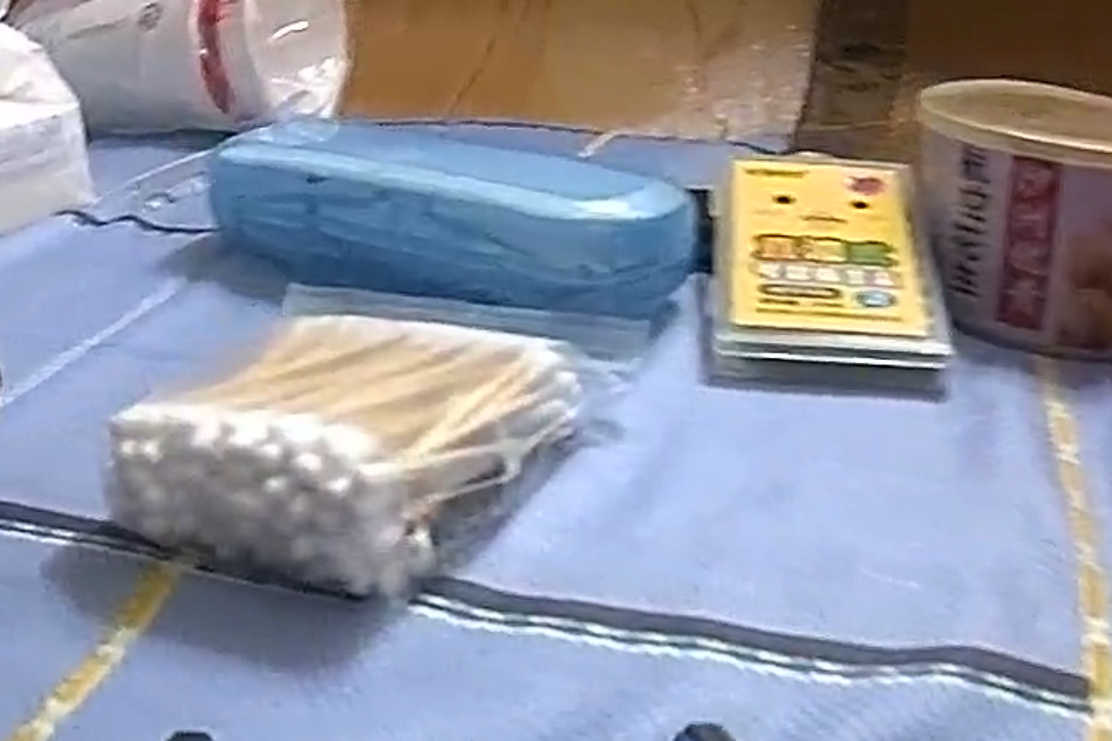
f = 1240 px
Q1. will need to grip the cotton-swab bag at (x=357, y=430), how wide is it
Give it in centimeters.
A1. ~6.9 cm

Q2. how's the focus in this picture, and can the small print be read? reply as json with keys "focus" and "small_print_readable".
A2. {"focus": "blurry", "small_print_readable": false}

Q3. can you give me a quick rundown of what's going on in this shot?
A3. a few everyday items are laid out on a blue cloth with dark and yellow stripes. there's a pack of cotton swabs, a long blue case, a flat yellow-topped pack and a round tub with a label. some plastic-wrapped things and brown cardboard-looking material sit behind them.

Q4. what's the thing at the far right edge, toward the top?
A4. it's a round tub with a pale lid and a printed label.

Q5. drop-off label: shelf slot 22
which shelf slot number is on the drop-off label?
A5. slot 22

